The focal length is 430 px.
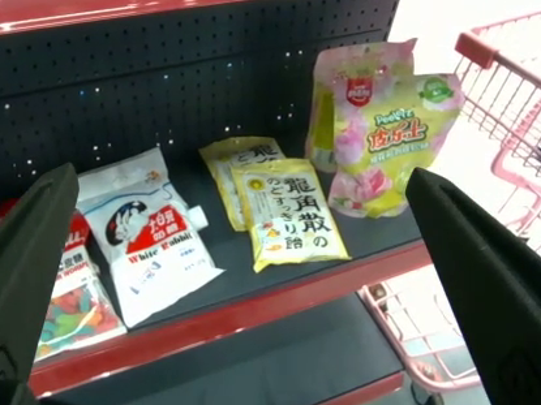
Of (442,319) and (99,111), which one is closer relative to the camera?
(99,111)

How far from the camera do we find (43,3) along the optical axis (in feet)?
0.67

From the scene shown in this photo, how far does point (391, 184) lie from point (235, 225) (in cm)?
22.9

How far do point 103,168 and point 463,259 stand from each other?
55.1cm

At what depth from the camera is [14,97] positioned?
20.74 inches

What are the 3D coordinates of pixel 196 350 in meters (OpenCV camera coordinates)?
(-0.156, 0.311, 0.881)

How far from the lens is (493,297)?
0.313ft

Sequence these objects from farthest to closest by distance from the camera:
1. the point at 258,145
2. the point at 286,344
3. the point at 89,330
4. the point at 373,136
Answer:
1. the point at 286,344
2. the point at 258,145
3. the point at 373,136
4. the point at 89,330

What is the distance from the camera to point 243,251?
59.0cm

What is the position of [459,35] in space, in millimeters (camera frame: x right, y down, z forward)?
(267, -239, 648)

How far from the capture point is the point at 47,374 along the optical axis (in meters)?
0.45

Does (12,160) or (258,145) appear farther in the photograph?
(258,145)

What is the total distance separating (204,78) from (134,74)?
0.349 ft

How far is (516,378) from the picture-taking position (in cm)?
8.9

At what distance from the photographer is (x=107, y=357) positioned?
19.08 inches

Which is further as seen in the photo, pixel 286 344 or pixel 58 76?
pixel 286 344

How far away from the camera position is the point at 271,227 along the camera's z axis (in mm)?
594

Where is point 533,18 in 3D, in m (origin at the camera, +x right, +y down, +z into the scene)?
(0.396, -0.280, 0.703)

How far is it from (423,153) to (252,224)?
0.26 meters

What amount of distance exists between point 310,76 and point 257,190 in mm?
232

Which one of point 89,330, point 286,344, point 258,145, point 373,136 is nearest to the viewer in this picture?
point 89,330

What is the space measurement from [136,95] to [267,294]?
34.0cm

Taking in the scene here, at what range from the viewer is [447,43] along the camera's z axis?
750mm
